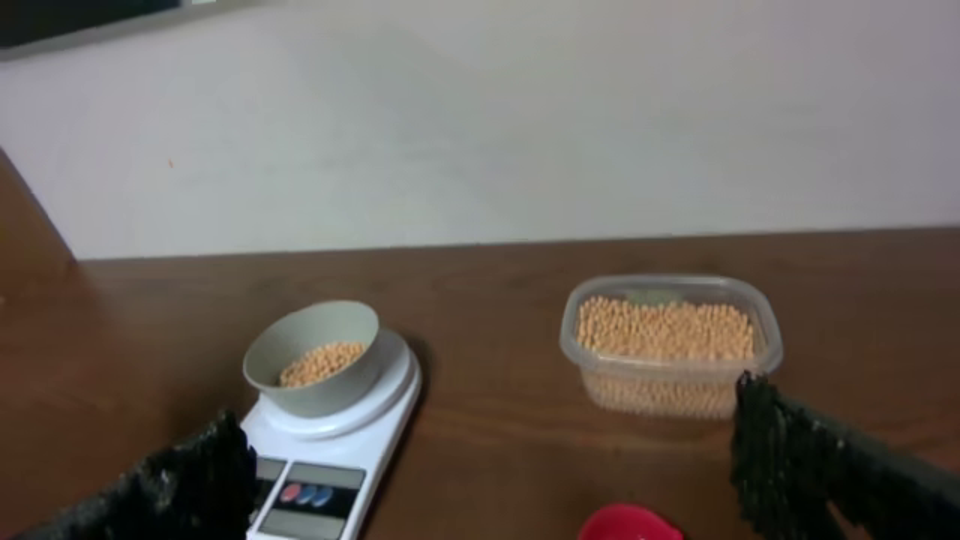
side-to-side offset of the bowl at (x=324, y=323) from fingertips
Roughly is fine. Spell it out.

fifteen centimetres left

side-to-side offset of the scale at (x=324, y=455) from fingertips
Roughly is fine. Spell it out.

twelve centimetres left

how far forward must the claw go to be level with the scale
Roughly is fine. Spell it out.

twenty-two centimetres

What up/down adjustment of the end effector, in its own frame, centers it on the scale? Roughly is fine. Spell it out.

twenty-three centimetres down

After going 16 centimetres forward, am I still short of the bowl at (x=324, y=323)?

yes

